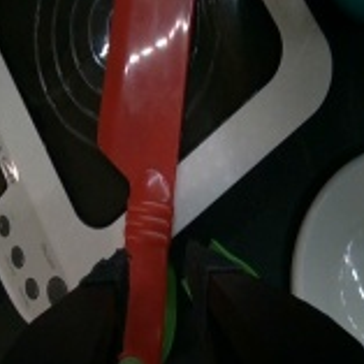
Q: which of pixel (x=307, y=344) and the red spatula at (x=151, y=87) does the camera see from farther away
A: the red spatula at (x=151, y=87)
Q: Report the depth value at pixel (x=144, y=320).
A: approximately 15.7 centimeters
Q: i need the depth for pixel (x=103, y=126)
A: approximately 16.8 centimeters
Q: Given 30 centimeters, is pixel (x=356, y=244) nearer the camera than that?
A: yes
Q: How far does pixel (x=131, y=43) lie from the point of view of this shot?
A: approximately 16.8 centimeters
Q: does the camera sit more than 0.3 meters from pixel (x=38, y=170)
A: no
